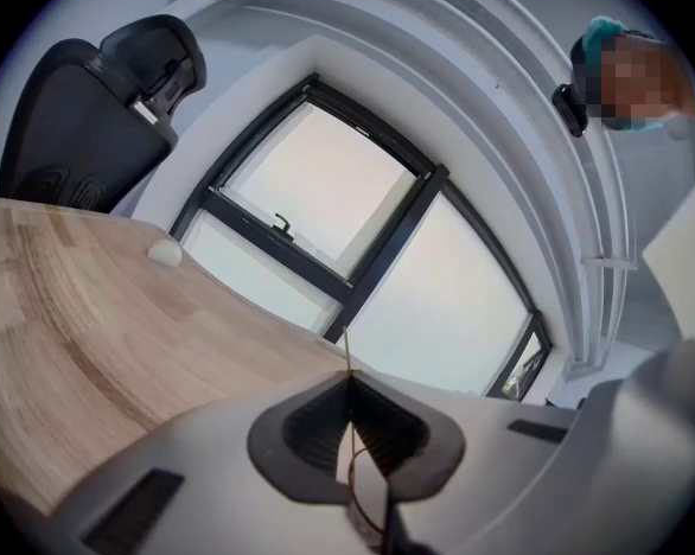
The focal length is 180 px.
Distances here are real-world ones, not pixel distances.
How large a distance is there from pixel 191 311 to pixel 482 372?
1.832 metres

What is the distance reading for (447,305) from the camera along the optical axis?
101.5 cm

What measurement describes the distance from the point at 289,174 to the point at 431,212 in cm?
77.1

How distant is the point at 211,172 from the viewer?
1.967 feet

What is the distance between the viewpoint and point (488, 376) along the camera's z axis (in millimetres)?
1207

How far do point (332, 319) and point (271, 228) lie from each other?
493mm

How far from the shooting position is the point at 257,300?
2.509ft

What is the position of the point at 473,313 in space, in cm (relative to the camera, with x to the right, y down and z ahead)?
(87.4, 24.3, 107.4)

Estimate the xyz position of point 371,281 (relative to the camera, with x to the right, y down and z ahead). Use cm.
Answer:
(10.9, 1.8, 79.8)

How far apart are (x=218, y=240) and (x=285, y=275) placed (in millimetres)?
351

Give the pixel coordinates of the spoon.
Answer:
[348, 356]

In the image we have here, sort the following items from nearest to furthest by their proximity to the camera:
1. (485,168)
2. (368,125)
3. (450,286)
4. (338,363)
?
(338,363) → (485,168) → (368,125) → (450,286)

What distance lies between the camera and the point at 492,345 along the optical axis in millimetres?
1166

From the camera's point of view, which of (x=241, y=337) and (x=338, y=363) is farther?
(x=338, y=363)

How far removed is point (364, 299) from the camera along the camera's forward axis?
79.8cm

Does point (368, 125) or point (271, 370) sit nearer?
point (271, 370)

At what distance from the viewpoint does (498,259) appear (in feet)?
3.457

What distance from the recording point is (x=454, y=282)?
3.318 ft
